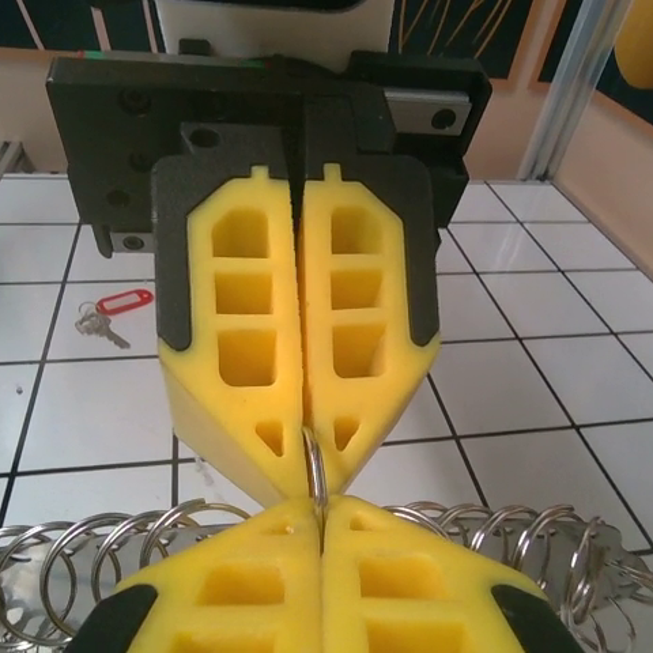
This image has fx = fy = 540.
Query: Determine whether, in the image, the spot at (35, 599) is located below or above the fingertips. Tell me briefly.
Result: In the image, the spot at (35, 599) is below the fingertips.
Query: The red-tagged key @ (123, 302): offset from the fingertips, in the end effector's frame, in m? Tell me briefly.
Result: Move 0.167 metres left, 0.113 metres down and 0.361 metres forward.
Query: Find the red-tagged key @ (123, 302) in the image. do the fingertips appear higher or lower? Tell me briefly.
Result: The fingertips are lower in the image.
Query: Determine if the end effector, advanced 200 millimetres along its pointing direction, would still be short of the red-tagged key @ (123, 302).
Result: Yes
